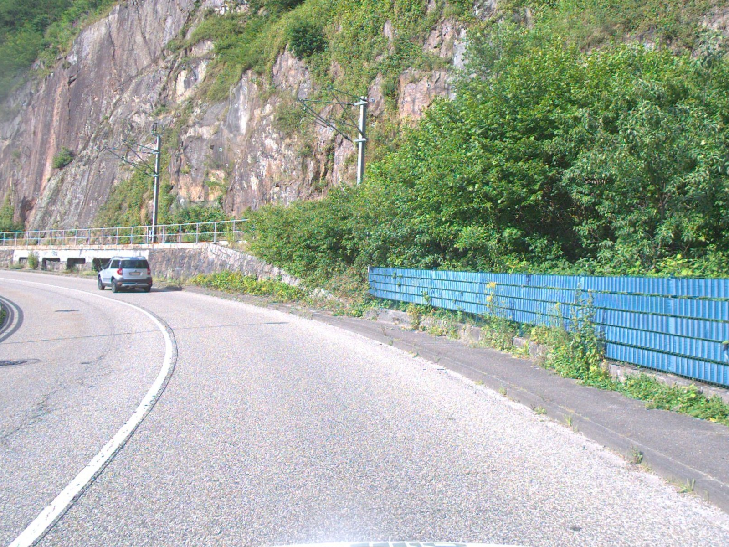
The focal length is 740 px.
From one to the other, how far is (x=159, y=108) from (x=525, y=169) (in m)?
58.9

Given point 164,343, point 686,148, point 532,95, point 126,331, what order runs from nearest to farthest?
point 686,148 → point 164,343 → point 532,95 → point 126,331

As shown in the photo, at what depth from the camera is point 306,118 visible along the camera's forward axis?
151 feet

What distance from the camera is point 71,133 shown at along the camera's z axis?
7586 centimetres

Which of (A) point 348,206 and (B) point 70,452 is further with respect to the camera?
(A) point 348,206

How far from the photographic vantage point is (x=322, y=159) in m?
44.3

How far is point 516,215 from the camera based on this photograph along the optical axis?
57.6ft

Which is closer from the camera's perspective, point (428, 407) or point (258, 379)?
point (428, 407)

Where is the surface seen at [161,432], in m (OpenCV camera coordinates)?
(-1.98, 1.48, 7.20)

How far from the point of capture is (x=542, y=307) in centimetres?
1174

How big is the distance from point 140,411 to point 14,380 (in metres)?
4.00

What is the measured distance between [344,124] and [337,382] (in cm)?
2835

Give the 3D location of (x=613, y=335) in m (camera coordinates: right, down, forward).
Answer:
(3.21, 0.76, 9.47)

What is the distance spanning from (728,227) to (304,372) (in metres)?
8.97

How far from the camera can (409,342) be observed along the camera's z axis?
1427 centimetres

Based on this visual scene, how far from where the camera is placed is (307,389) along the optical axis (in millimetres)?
9800

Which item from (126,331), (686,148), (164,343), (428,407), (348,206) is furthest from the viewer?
(348,206)

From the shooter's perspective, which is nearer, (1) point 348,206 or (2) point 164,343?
(2) point 164,343

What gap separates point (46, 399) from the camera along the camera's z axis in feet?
30.6

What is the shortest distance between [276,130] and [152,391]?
38768mm

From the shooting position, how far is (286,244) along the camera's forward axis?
29.6m

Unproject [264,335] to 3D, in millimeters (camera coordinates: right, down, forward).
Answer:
(-2297, 1352, 16935)

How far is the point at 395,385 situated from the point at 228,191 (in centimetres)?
4374
